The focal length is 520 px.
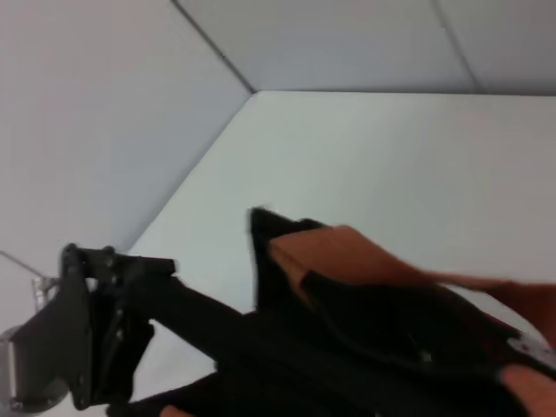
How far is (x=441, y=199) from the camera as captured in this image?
48.2cm

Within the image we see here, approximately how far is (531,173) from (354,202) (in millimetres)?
174

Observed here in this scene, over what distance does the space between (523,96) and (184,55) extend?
0.47 metres

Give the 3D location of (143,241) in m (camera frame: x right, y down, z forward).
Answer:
(-0.210, 0.047, 0.790)

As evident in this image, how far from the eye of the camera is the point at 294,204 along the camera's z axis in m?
0.62

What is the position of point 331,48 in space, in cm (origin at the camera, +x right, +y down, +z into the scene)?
(5.5, -18.6, 60.8)

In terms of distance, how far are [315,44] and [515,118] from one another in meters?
0.25

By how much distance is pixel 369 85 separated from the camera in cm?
63.8

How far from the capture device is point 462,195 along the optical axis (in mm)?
469

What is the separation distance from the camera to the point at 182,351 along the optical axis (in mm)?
585

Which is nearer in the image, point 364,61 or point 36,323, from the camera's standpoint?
point 36,323

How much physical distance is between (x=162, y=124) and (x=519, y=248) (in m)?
0.53

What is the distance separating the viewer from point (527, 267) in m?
0.39

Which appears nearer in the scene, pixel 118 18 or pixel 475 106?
pixel 475 106

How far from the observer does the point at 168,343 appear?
608 mm

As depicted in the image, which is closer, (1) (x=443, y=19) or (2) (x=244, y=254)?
(1) (x=443, y=19)

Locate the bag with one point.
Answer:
(373, 339)

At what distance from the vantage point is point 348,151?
612 mm

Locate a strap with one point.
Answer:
(348, 257)
